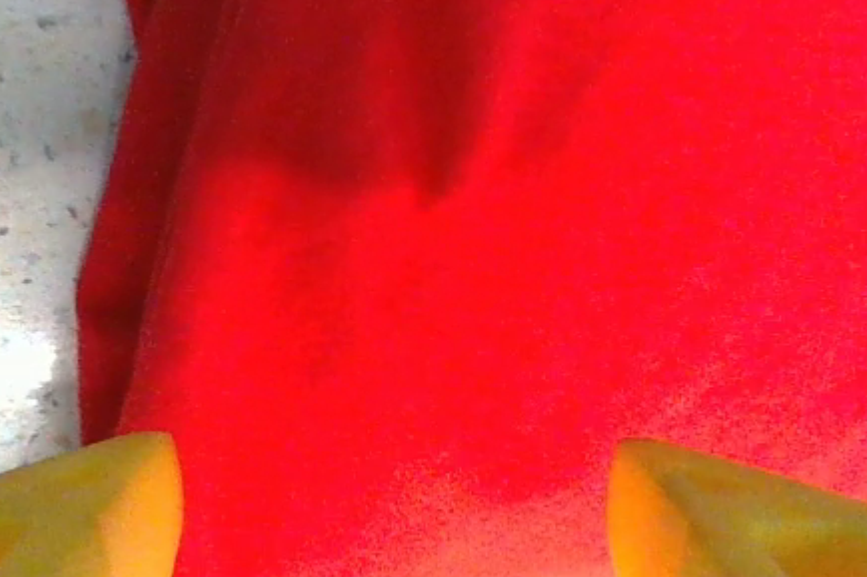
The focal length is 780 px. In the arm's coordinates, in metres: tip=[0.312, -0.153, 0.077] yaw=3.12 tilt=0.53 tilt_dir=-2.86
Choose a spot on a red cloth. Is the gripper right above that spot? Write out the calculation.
Red cloth: pixel (570, 116)
Spot straight below the gripper: (278, 342)
Offset right in the picture ≈ 0.051 m
Offset up in the picture ≈ 0.033 m
Picture right, in the arm's axes = (cos(yaw), sin(yaw)) = (cos(3.12), sin(3.12)) = (-1.000, 0.022)
Picture up, in the arm's axes = (-sin(yaw), cos(yaw)) = (-0.022, -1.000)
Move = offset right * picture right + offset up * picture up = 0.051 * (-1.000, 0.022) + 0.033 * (-0.022, -1.000) = (-0.052, -0.032) m
Target = tip + move = (0.312, -0.153) + (-0.052, -0.032) = (0.260, -0.185) m
Length of the move = sqrt((-0.052)^2 + (-0.032)^2) = 0.061 m
Lined up (within 0.02 m)? 0.061 >= 0.02, so no
